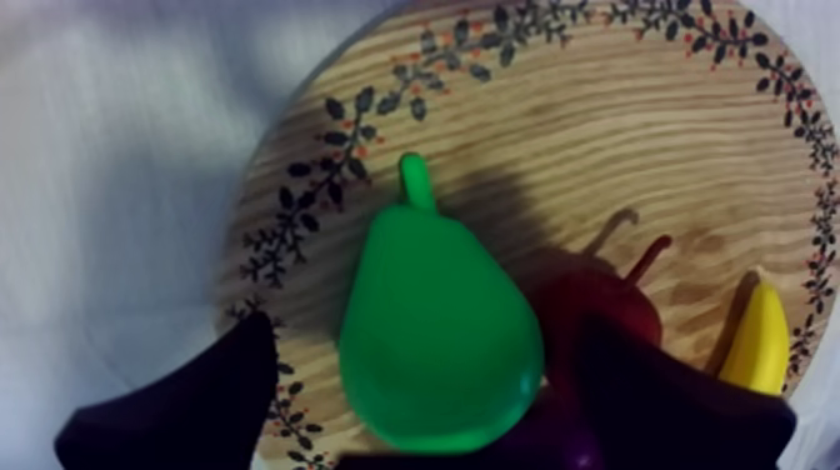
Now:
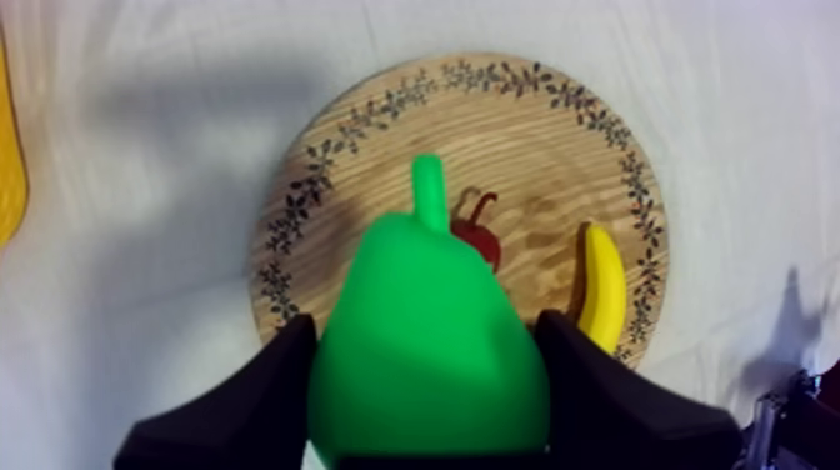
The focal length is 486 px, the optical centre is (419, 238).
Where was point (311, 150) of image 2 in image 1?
[334, 106]
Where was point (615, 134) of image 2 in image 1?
[823, 151]
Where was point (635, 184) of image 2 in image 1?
[824, 227]
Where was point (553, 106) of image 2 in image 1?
[759, 90]
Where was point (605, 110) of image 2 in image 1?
[820, 112]
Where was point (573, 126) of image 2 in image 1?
[777, 128]
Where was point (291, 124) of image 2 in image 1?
[301, 49]
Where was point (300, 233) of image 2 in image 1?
[301, 254]
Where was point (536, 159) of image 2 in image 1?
[717, 169]
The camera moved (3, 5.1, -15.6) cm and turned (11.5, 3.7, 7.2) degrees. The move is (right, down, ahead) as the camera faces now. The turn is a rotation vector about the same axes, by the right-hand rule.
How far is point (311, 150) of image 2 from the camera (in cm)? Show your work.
In image 1: (334, 106)
Lens distortion: small
Without the rotation = (334, 106) rotated by (-11.5, -3.7, -7.2) degrees = (295, 219)
Shift in y = 219 - 150 = 69 px
Pixels from centre = 219 - 238 = -19 px
Depth = (focal length * move down - pixels from centre * move ahead) / shift = (486 * 5.1 - (-19) * (-15.6)) / 69 = (2478.6 - 296.4) / 69 = 2182.2 / 69 = 31.6 cm
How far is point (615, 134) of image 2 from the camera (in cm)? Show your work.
In image 1: (823, 151)
Lens distortion: too large to triangulate
Depth by eye ≈ 35.0 cm
